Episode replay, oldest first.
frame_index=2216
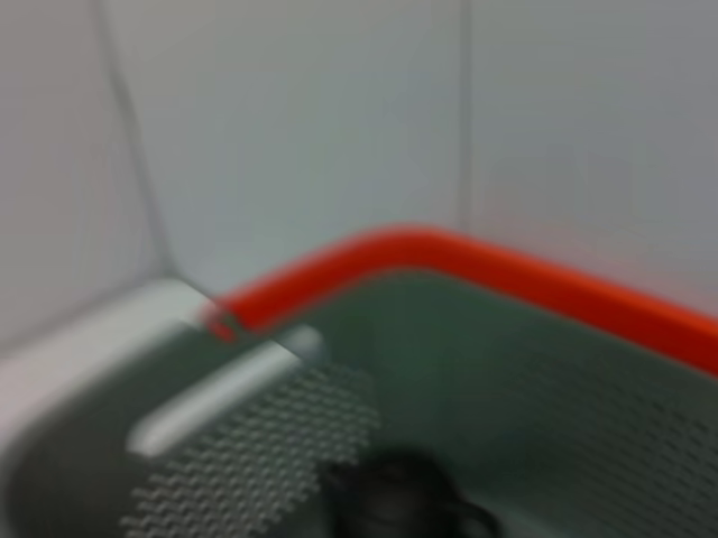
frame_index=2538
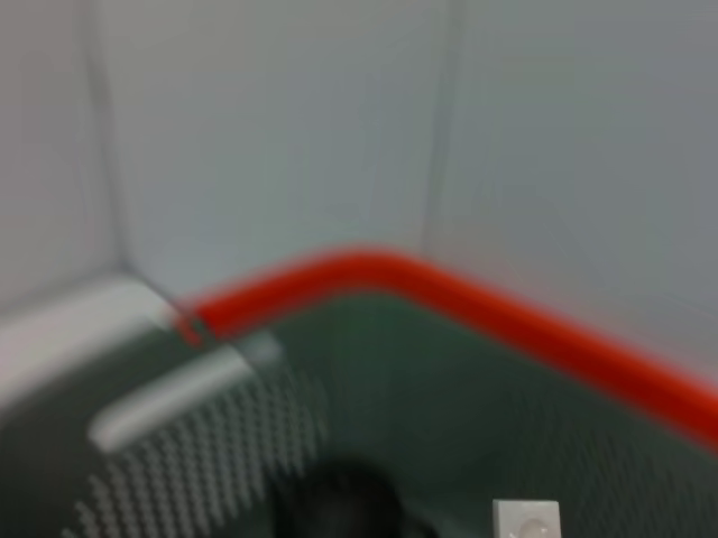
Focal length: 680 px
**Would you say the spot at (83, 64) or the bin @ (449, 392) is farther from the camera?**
The spot at (83, 64).

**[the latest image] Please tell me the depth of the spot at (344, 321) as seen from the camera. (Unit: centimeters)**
42.3 cm.

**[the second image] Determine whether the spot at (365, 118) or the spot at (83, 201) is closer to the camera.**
The spot at (365, 118).

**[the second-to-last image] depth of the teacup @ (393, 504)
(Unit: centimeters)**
38.5 cm.

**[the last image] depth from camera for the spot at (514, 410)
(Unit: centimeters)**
39.1 cm.

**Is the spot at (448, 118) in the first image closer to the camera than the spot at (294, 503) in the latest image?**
Yes.

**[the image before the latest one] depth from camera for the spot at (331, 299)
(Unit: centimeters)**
38.3 cm.

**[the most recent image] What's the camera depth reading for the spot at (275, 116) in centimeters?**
51.4 cm.

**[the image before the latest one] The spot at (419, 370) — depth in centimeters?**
42.0 cm.

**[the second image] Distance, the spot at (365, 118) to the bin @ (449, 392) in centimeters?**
18.5 cm.

